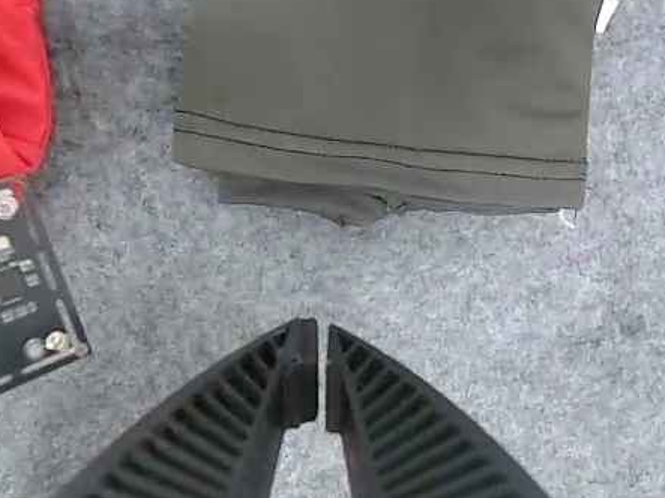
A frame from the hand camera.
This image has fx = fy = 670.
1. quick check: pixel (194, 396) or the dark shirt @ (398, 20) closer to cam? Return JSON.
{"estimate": "pixel (194, 396)"}
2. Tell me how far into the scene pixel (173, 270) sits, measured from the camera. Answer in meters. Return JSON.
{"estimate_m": 0.272}
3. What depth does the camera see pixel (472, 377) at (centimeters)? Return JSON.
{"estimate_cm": 30.2}
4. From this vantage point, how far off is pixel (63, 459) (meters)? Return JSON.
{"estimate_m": 0.276}
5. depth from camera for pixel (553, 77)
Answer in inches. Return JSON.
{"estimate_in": 9.8}
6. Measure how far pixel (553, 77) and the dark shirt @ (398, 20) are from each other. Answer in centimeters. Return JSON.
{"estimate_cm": 6.2}
